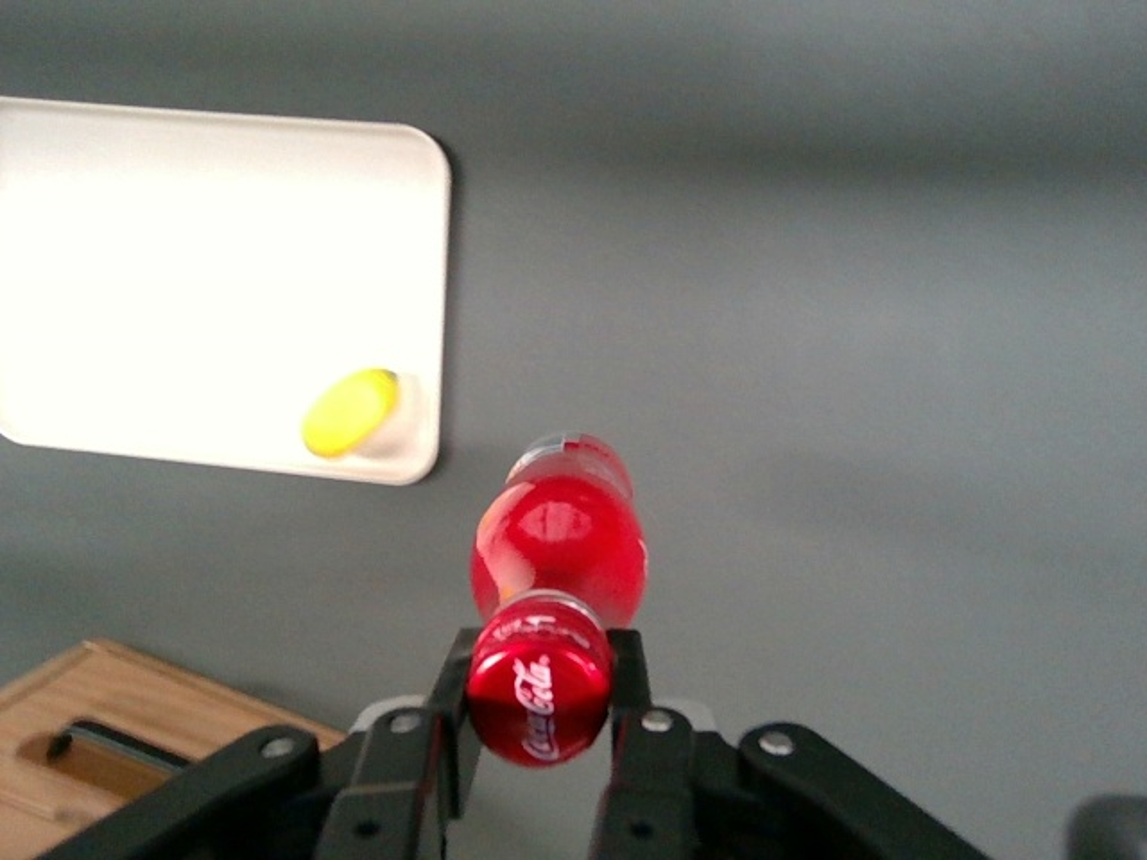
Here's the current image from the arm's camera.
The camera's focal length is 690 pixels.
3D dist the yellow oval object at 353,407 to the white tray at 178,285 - 0.18 meters
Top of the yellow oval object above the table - 0.04 meters
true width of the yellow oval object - 0.05 meters
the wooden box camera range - 0.42 meters
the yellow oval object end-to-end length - 0.08 meters
